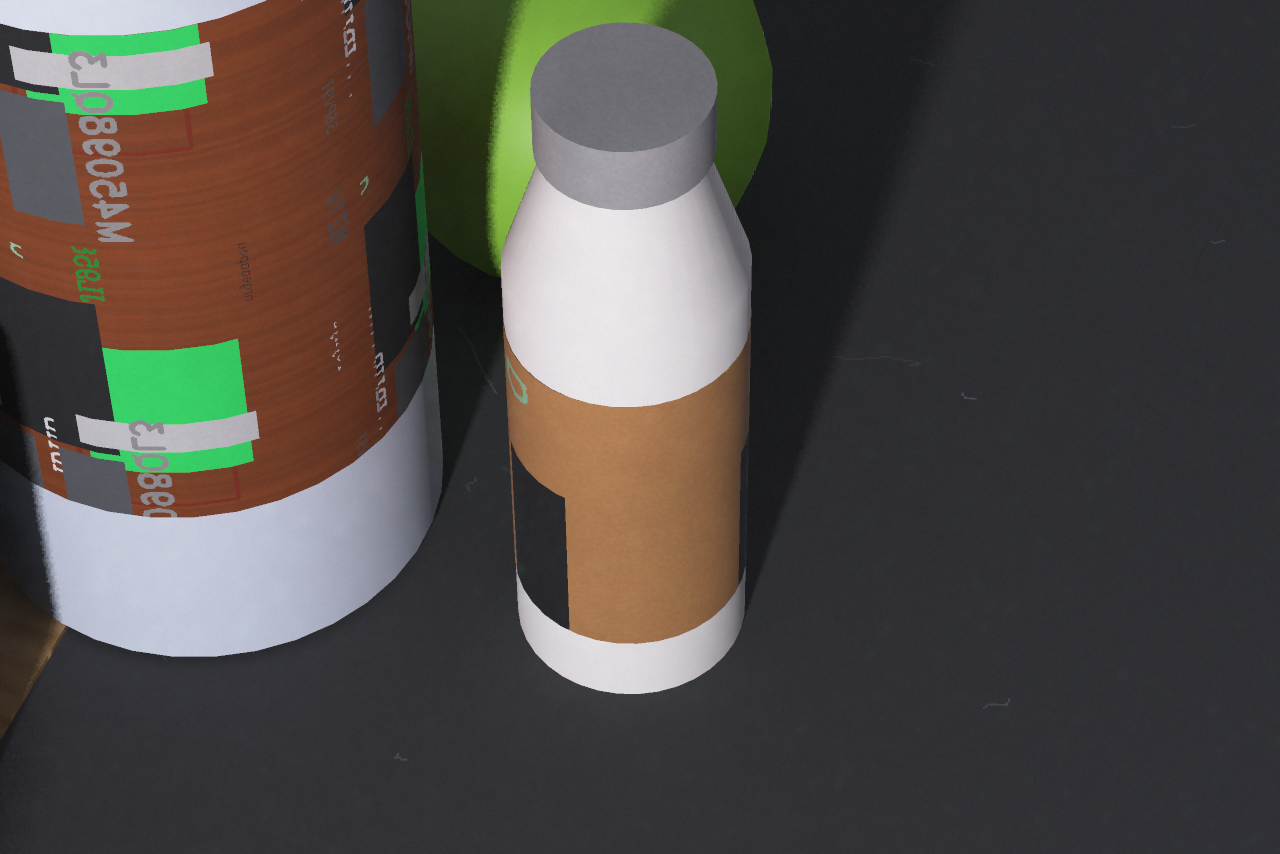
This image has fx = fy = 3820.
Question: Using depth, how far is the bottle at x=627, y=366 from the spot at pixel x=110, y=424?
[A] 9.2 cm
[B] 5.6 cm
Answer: A

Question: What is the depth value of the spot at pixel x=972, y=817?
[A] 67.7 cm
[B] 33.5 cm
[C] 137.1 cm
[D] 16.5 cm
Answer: A

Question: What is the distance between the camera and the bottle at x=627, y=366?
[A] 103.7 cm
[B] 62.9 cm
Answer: B

